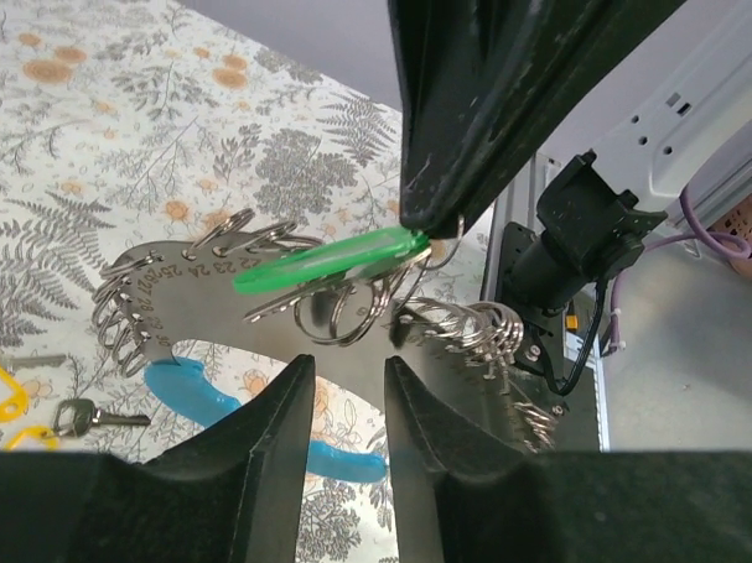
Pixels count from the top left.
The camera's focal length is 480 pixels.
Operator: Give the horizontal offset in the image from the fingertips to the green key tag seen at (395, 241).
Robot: Something like 0.012 m to the right.
